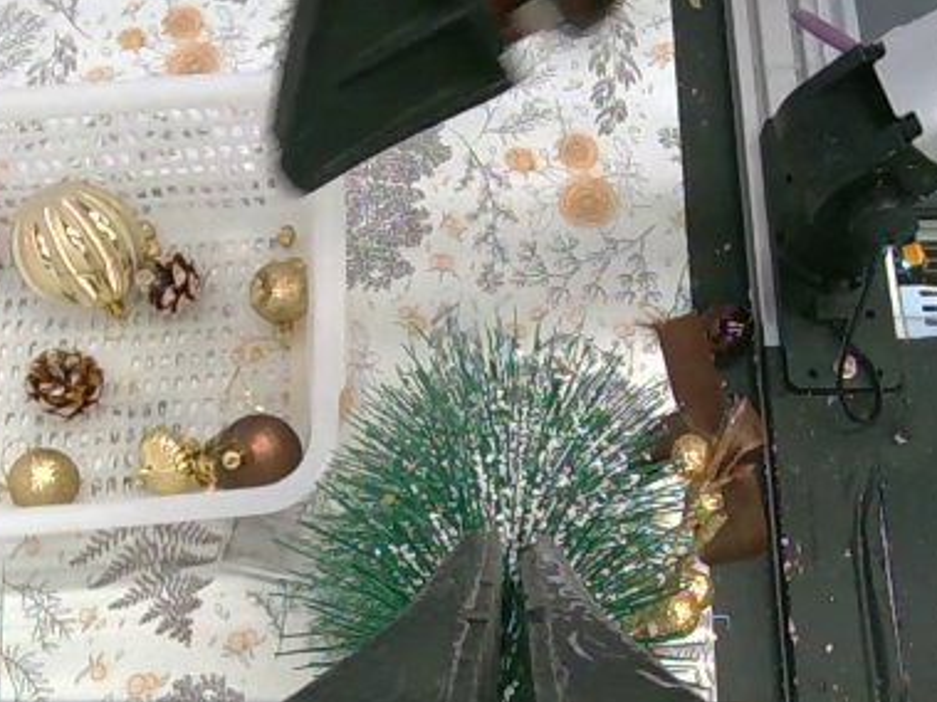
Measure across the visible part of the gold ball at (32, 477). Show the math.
Physical span ≈ 4.1 cm
Edges: (6, 477), (77, 477)
Span in the image = 77 - 6 = 71 px
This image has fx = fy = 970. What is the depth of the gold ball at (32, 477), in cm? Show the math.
Depth = focal length * physical span / span in the image = 970 * 4.1 / 71 = 56.0 cm
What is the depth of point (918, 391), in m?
0.59
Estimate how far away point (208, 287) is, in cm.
62.5
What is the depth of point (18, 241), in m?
0.56
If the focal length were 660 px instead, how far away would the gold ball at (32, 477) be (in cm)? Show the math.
Depth = focal length * physical span / span in the image = 660 * 4.1 / 71 = 38.1 cm
